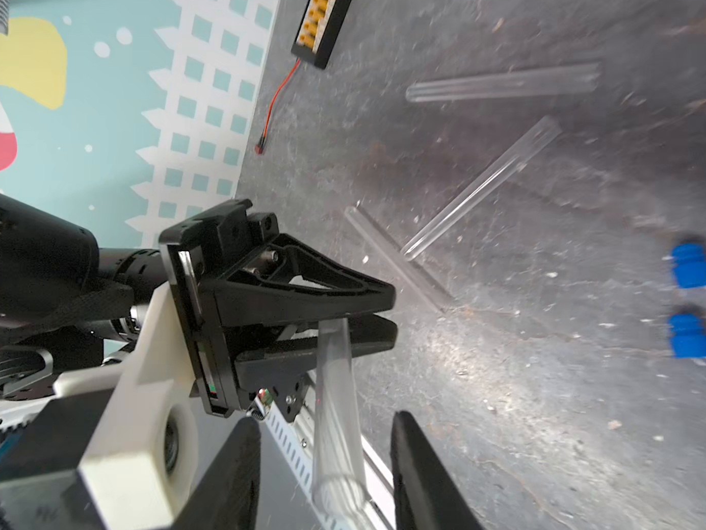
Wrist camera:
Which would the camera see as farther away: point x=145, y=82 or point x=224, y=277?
point x=145, y=82
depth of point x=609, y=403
roughly 0.23m
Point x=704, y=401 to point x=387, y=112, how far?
roughly 0.31m
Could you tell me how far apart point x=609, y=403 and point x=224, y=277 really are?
roughly 0.24m
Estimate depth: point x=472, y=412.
roughly 0.29m
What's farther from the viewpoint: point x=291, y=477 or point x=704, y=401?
point x=291, y=477
